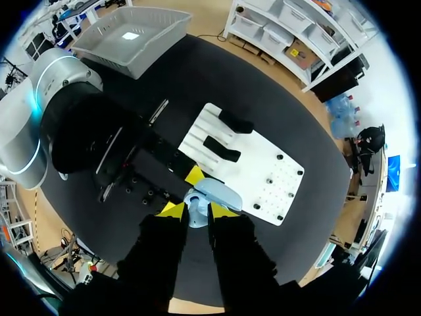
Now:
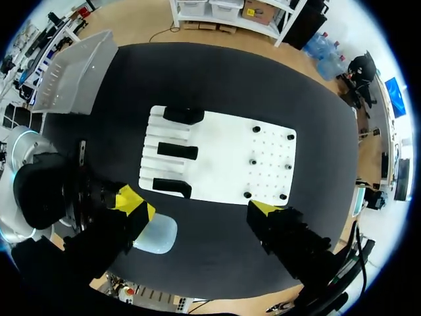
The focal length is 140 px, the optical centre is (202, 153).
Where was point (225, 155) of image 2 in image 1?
[252, 168]
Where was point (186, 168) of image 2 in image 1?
[218, 166]
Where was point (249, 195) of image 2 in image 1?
[258, 207]
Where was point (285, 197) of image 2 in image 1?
[281, 219]
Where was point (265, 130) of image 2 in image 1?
[284, 160]
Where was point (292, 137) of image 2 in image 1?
[301, 173]
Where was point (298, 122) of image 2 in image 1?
[308, 163]
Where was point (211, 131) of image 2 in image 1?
[247, 145]
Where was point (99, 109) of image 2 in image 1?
[147, 80]
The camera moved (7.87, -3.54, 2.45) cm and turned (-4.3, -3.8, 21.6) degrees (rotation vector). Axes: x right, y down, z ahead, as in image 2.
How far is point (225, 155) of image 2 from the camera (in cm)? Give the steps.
Same point in image 1: (252, 168)
Lens distortion: small
Corrected for the turn = (252, 168) rotated by (4.3, 3.8, -21.6) degrees = (263, 136)
Shift in x = 263 − 225 = 38 px
Pixels from centre = 263 − 202 = 61 px
Depth = (focal length × move right − pixels from centre × move ahead) ÷ shift = (140 × 7.87 − 61 × 2.45) ÷ 38 = (1101.8 − 149.45) ÷ 38 = 952.35 ÷ 38 = 25.1 cm
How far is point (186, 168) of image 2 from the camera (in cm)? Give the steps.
Same point in image 1: (218, 166)
Lens distortion: small
Corrected for the turn = (218, 166) rotated by (4.3, 3.8, -21.6) degrees = (229, 147)
Shift in x = 229 − 186 = 43 px
Pixels from centre = 229 − 202 = 27 px
Depth = (focal length × move right − pixels from centre × move ahead) ÷ shift = (140 × 7.87 − 27 × 2.45) ÷ 43 = (1101.8 − 66.15) ÷ 43 = 1035.65 ÷ 43 = 24.1 cm
